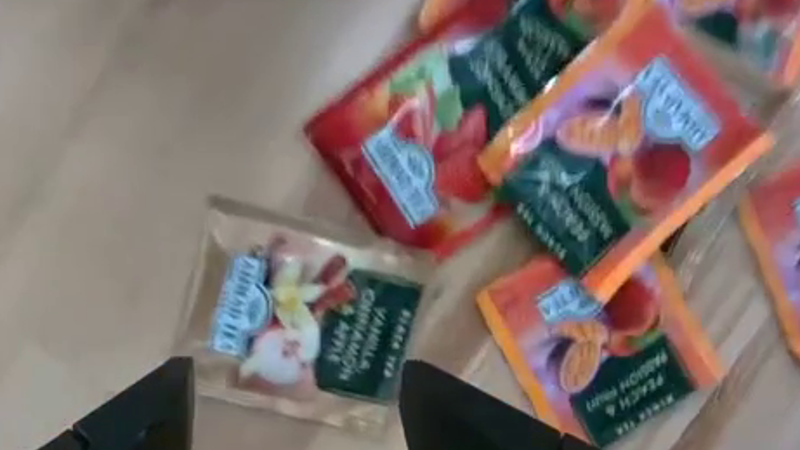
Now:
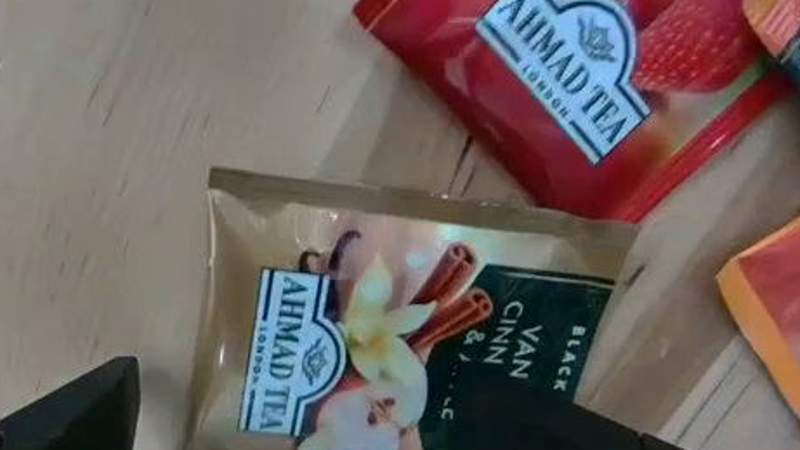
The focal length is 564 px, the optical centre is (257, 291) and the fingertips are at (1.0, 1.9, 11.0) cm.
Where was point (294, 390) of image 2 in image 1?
[241, 326]
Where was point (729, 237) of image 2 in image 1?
[484, 278]
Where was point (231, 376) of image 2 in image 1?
[207, 313]
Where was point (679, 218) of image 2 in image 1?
[459, 266]
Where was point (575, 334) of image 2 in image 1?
[404, 316]
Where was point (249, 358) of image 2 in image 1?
[217, 303]
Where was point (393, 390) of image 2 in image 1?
[298, 335]
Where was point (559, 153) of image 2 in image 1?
[395, 219]
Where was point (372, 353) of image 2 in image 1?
[287, 310]
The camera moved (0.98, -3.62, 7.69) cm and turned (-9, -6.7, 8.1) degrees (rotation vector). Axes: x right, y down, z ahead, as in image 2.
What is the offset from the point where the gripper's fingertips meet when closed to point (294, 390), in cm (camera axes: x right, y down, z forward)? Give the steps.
Match in image 1: (241, 326)
Lens distortion: small
Without the rotation = (241, 326) rotated by (9, 6.7, -8.1) degrees = (306, 235)
Disparity in y = 235 − 390 = -155 px
Pixels from centre = 235 − 291 = -56 px
Depth = (focal length × move down − pixels from centre × move ahead) / disparity = (564 × (-3.62) − (-56) × 7.69) / (-155) = (-2041.68 − (-430.64)) / (-155) = -1611.04 / (-155) = 10.4 cm
Right of the camera = (x − centre x) × depth / focal length = (294 − 257) × 10.4 / 564 = 0.7 cm
Down from the camera = (y − centre y) × depth / focal length = (390 − 291) × 10.4 / 564 = 1.8 cm
From the fingertips = (right, down, depth) − fingertips = (0.7, 1.8, 10.4) − (1.0, 1.9, 11.0) = (-0.3, -0.1, -0.6) cm
Would closing now pinch that exact spot? yes
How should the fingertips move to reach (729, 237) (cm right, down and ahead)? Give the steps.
Match in image 1: (484, 278)
Lens distortion: small
Without the rotation = (484, 278) rotated by (9, 6.7, -8.1) degrees = (560, 146)
Disparity in x = 560 − 729 = -169 px
Pixels from centre = 560 − 257 = 303 px
Depth = (focal length × move right − pixels from centre × move ahead) / disparity = (564 × 0.98 − 303 × 7.69) / (-169) = (552.72 − 2330.07) / (-169) = -1777.35 / (-169) = 10.5 cm
Right of the camera = (x − centre x) × depth / focal length = (729 − 257) × 10.5 / 564 = 8.8 cm
Down from the camera = (y − centre y) × depth / focal length = (237 − 291) × 10.5 / 564 = -1.0 cm
From the fingertips = (right, down, depth) − fingertips = (8.8, -1.0, 10.5) − (1.0, 1.9, 11.0) = (7.8, -2.9, -0.5) cm
Would closing now pinch that exact spot? no
